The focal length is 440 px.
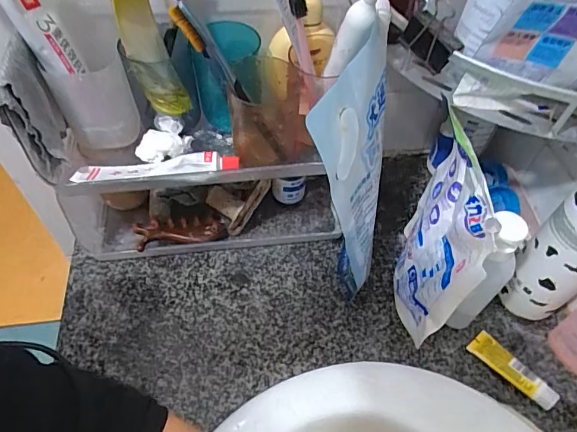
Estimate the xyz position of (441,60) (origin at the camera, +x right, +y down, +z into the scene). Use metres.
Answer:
(0.143, -0.145, 0.409)

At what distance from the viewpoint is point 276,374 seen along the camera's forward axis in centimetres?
47.4

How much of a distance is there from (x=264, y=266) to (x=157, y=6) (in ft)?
1.040

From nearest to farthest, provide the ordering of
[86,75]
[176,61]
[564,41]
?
[564,41], [86,75], [176,61]

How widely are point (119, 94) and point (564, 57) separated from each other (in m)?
0.409

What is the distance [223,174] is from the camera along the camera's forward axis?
448 mm

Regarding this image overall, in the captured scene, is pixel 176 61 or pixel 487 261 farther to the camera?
pixel 176 61

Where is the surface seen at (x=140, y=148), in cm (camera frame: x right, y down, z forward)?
(-16.0, -7.4, 47.6)

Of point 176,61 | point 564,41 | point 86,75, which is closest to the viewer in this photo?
point 564,41

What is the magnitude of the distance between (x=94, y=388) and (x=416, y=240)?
1.139 ft

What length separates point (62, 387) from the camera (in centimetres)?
27.3

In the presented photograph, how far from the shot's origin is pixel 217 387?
0.464m

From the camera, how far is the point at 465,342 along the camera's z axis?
50.4cm

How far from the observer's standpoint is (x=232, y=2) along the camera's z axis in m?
0.490

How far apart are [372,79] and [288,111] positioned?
82 mm

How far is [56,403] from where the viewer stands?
0.270m

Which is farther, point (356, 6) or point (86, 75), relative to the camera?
point (86, 75)

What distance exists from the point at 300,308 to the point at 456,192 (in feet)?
0.724

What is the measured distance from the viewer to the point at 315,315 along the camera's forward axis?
1.690ft

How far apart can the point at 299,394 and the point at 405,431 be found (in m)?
0.108

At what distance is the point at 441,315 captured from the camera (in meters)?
0.437

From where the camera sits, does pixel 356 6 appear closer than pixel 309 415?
Yes

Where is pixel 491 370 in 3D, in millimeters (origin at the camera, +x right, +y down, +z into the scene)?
(223, 170, 483)
